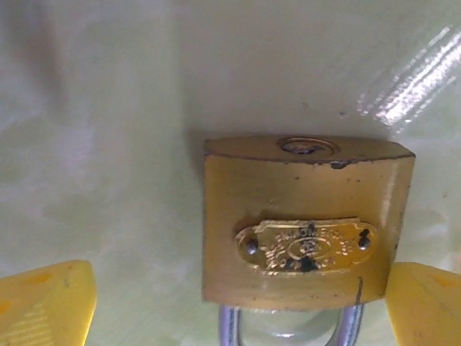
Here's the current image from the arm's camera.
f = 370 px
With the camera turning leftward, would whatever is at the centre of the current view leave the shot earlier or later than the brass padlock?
later
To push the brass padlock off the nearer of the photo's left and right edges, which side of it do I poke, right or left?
left
